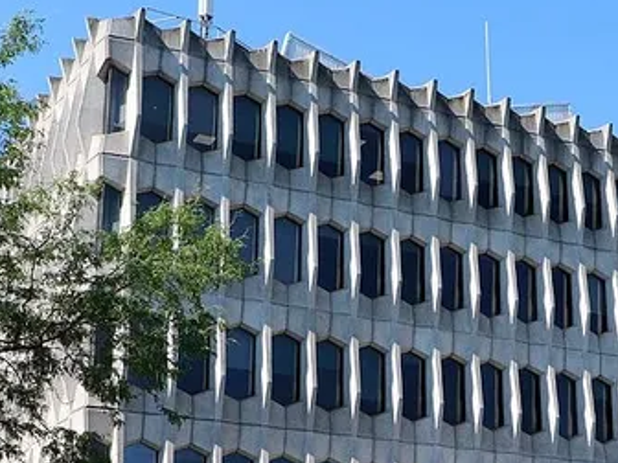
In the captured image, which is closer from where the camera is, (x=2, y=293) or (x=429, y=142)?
(x=2, y=293)

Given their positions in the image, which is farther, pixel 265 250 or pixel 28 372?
pixel 265 250

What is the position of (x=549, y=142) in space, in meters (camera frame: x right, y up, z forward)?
(7.77, 2.90, 46.50)

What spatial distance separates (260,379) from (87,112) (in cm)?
845

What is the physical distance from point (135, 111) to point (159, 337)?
13246 millimetres

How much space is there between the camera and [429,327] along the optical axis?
41.9 metres

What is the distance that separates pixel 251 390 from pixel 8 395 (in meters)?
11.7

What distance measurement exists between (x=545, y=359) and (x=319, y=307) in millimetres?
7990

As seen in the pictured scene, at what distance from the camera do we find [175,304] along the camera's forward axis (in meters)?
26.9

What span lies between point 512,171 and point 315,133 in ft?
23.4

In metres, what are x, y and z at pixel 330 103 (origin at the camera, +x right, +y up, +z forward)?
(0.64, 3.72, 42.59)

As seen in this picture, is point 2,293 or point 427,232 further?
point 427,232

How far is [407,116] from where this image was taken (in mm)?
43947

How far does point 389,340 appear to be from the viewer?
134 feet

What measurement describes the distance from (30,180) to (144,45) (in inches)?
291

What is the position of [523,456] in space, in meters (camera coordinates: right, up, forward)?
(6.34, -6.68, 42.12)

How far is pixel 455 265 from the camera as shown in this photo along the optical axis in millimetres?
43321

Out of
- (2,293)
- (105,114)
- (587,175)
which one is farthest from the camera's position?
(587,175)

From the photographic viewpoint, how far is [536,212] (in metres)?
45.5

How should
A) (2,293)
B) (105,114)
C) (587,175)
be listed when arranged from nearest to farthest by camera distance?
(2,293)
(105,114)
(587,175)

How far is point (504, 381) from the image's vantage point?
42859 mm

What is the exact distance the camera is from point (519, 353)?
4325 cm

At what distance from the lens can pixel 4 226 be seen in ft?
88.3
